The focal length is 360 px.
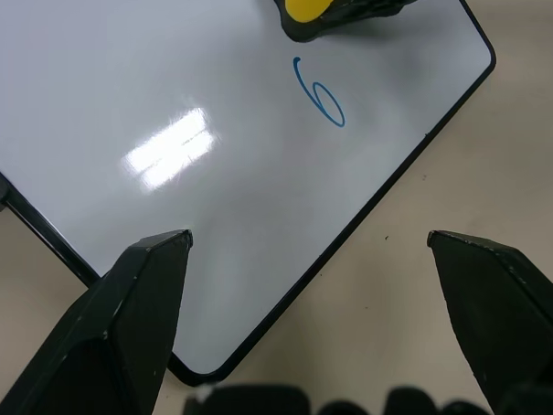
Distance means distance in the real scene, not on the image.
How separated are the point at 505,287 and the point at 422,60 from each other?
0.183m

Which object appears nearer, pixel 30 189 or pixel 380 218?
pixel 30 189

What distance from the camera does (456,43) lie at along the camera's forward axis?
0.758 feet

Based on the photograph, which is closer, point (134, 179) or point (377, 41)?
point (134, 179)

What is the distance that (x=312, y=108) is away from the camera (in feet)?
0.579

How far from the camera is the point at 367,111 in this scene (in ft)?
0.625

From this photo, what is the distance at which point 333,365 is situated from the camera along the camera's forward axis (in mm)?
143

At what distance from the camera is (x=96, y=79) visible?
0.450 feet

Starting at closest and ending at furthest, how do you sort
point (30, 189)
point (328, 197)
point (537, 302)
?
1. point (537, 302)
2. point (30, 189)
3. point (328, 197)

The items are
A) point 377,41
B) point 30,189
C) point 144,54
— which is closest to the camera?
point 30,189

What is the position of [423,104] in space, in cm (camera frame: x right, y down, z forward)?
(8.6, -6.0, 20.9)

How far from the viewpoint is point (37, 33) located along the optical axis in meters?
0.132

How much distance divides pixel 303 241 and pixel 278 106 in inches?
2.52

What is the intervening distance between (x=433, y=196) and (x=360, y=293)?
0.070m

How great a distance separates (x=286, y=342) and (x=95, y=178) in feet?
0.321

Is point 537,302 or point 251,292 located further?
point 251,292

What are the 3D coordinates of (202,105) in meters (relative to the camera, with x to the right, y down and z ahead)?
(-0.031, -0.043, 0.153)

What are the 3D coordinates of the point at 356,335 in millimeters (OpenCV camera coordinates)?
(33, 54, 148)

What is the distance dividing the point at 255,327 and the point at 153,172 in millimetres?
74

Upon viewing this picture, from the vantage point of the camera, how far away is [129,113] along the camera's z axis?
0.460 feet

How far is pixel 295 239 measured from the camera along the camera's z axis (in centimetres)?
16.0

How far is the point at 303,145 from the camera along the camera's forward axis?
17.1 cm

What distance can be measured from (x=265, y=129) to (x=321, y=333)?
92mm
